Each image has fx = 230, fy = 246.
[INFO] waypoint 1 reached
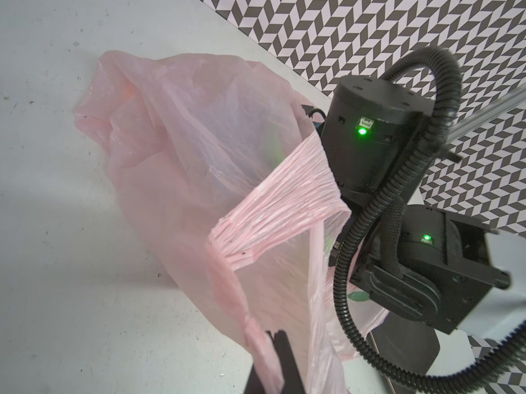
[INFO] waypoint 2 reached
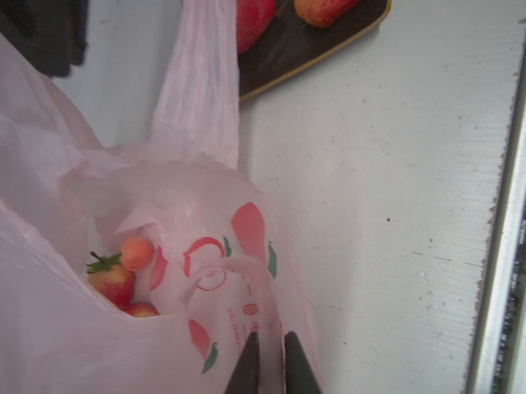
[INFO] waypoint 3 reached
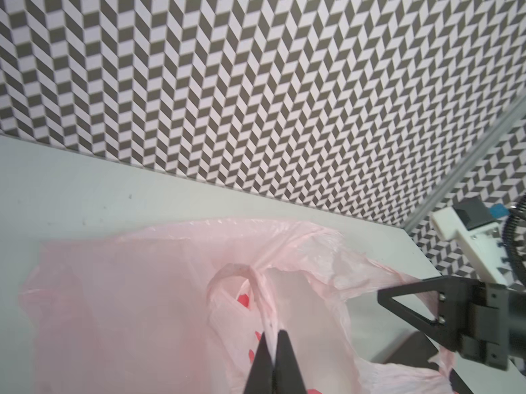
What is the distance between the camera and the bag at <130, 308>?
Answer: 29.5 cm
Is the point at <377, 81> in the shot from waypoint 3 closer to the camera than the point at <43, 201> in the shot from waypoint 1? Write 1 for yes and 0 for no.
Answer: 0
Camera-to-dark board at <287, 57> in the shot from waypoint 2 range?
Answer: 23.1 cm
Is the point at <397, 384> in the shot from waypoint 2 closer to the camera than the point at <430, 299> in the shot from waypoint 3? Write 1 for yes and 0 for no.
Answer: 1
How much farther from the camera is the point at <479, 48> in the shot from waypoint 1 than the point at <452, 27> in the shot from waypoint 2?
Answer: 37.2 cm
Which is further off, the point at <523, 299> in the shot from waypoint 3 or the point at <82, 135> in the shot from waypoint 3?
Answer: The point at <82, 135> in the shot from waypoint 3
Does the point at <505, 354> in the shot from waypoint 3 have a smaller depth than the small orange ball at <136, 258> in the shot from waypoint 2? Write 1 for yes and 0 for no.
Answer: 1
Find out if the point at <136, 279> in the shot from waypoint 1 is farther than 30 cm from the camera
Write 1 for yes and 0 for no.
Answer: 0
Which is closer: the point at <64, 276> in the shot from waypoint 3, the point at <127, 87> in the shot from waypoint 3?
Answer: The point at <64, 276> in the shot from waypoint 3
